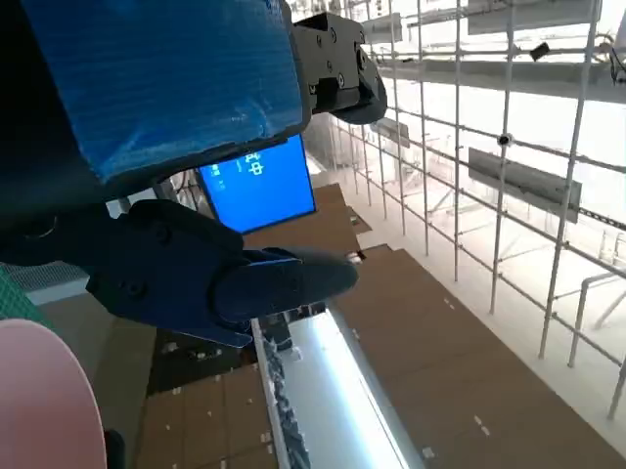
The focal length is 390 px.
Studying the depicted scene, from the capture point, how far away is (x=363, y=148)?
219.94 inches

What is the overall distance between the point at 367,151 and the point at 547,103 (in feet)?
9.660

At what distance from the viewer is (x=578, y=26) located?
2.386 metres

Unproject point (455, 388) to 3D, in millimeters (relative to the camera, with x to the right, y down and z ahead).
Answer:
(951, 1004, 2525)

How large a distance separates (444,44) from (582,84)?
149.3 centimetres

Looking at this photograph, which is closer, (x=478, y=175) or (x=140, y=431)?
(x=140, y=431)

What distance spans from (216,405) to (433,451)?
4.730 feet

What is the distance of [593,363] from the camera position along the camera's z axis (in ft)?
8.727

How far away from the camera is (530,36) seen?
269.1 centimetres

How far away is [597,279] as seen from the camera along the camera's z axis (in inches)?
107.30

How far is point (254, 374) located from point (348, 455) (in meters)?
0.856

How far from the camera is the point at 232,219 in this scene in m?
1.414

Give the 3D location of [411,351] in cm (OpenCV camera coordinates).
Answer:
(74.3, 85.4, 285.7)

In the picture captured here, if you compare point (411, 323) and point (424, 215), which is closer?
point (411, 323)

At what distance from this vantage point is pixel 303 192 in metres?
1.426

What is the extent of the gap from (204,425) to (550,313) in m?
2.648

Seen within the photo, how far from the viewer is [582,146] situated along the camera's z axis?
2564mm

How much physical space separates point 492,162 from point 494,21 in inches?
43.80

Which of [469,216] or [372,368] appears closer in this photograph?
[372,368]

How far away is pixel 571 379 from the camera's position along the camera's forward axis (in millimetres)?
2599

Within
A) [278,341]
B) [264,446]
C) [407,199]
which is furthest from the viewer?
[407,199]

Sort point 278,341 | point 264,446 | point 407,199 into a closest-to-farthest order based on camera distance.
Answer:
point 264,446, point 278,341, point 407,199

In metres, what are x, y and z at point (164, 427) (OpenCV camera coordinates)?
(-0.985, 1.278, 2.549)
